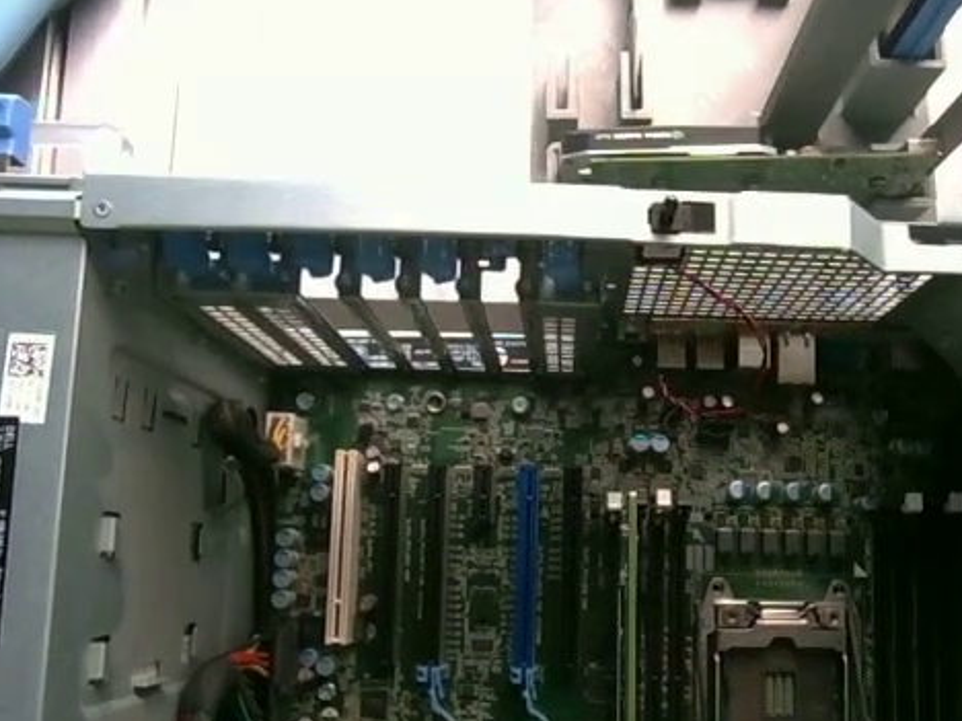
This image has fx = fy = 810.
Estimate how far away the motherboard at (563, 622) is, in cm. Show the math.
Physical size ~ 26.6 cm
Edge pixels: (280, 639), (873, 604)
Size in the image = sqrt((873 - 280)**2 + (639 - 604)**2) = 594 px
Distance = focal length * physical size / size in the image = 810 * 26.6 / 594 = 36.3 cm
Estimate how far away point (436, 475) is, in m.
0.364
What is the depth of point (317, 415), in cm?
37.4
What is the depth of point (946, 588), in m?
0.372
